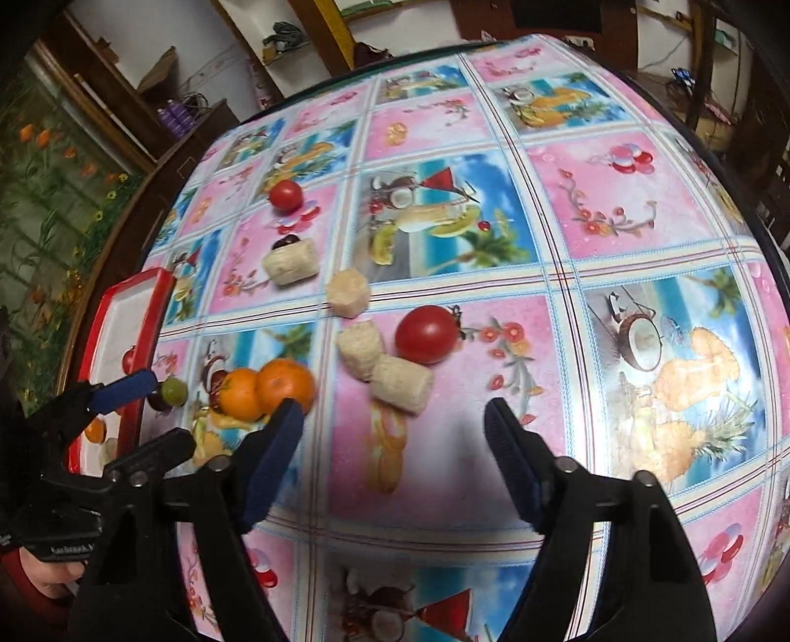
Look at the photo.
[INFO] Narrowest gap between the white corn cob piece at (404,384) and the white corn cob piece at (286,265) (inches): 3.7
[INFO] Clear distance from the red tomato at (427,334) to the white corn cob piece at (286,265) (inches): 3.5
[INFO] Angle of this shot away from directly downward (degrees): 31
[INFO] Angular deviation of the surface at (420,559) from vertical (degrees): 90
